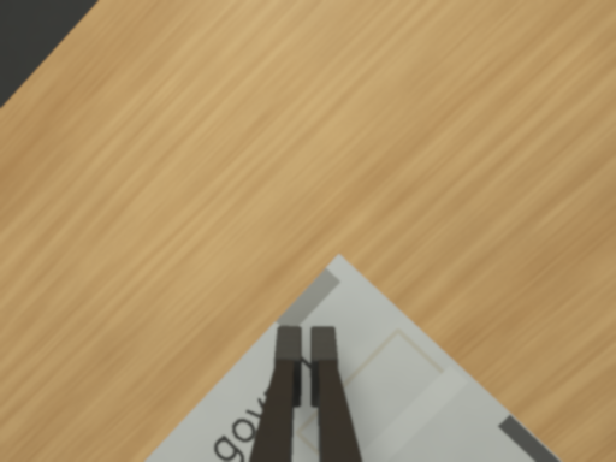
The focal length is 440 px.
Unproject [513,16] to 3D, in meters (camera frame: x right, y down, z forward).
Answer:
(0.060, -0.063, 0.128)

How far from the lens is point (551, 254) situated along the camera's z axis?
129 mm

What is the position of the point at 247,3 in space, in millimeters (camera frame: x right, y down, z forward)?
(-19, -71, 136)

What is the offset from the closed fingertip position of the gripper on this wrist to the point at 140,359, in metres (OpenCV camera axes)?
(-0.055, 0.007, 0.014)

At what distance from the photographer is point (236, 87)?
13.8 centimetres

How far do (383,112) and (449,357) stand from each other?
78 mm

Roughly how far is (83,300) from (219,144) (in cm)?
7.0

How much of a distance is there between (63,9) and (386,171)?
995 mm

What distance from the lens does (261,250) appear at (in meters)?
0.14

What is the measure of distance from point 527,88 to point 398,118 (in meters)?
0.04

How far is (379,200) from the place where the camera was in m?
0.13

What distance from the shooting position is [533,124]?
128 mm

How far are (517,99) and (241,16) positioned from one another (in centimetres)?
8.8

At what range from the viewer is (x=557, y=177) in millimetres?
128

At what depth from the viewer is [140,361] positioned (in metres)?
0.14

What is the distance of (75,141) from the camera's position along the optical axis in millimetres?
144

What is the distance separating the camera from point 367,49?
133mm

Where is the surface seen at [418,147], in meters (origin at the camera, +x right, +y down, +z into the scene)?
(0.033, -0.025, 0.132)

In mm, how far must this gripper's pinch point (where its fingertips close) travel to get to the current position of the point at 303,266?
25

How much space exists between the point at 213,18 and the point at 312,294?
0.09 meters

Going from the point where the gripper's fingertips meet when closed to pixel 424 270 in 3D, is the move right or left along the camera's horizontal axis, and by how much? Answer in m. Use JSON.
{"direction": "right", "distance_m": 0.036}
